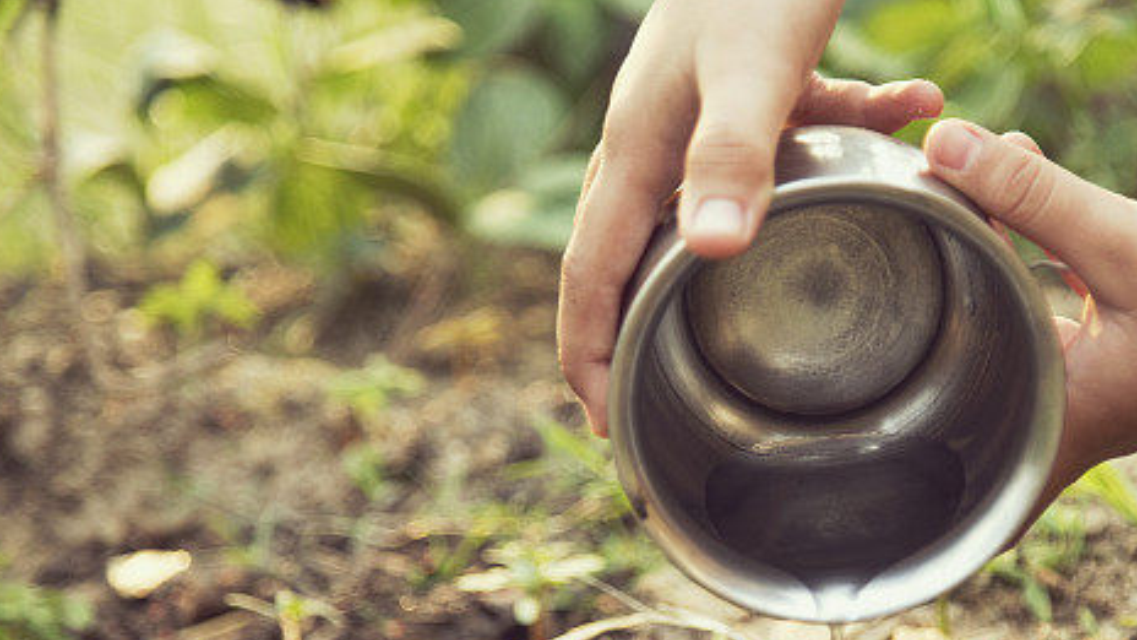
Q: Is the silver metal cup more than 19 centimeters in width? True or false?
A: False.
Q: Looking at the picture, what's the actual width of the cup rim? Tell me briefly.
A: To grasp the cup rim, the gripper must open about 8.3 centimeters.
